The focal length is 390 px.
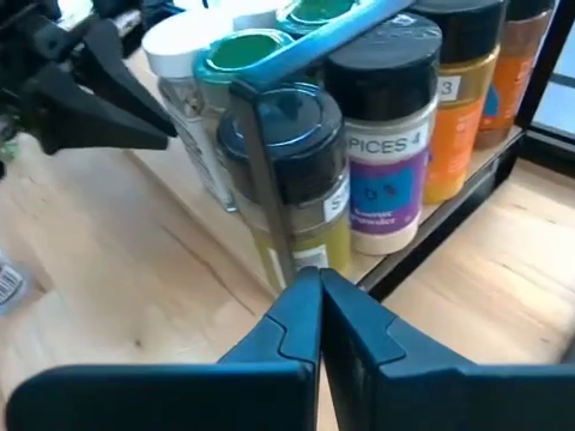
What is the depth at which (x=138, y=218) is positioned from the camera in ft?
1.075

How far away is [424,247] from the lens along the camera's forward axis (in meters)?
0.254

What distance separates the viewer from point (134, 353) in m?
0.248

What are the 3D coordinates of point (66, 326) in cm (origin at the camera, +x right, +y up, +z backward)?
(-15.5, -7.8, -27.0)

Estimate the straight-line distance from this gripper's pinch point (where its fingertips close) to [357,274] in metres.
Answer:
0.101

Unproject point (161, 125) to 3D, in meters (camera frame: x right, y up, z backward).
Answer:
(-0.081, 0.058, -0.250)

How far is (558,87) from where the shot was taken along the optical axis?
1577 mm

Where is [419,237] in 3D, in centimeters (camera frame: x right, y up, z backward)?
(7.9, -1.3, -23.3)

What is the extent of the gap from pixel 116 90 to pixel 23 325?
0.594 ft

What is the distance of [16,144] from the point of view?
0.436m

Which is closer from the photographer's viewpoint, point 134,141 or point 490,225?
point 134,141

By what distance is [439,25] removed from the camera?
0.507ft

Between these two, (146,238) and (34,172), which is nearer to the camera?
(146,238)

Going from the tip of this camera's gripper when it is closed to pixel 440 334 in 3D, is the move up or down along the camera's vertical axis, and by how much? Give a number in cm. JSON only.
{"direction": "down", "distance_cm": 5.1}

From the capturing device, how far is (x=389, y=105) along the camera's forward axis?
14.1 cm

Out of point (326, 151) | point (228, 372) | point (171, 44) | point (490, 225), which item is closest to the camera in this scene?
point (228, 372)

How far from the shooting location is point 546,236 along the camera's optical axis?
25.7 centimetres

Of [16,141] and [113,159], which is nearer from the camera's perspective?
[113,159]

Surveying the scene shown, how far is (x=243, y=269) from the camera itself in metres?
0.277

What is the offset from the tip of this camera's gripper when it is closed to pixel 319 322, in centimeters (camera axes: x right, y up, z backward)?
(-0.4, -0.2, 3.4)

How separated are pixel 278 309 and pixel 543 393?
0.050m

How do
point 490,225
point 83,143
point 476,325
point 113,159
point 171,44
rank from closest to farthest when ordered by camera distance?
point 171,44
point 476,325
point 83,143
point 490,225
point 113,159

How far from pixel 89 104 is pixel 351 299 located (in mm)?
210

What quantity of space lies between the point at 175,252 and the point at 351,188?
0.563ft

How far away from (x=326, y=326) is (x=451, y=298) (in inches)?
7.12

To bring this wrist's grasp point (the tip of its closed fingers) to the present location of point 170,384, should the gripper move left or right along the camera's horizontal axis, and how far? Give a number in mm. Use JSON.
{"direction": "left", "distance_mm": 20}

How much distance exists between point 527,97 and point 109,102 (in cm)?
27.2
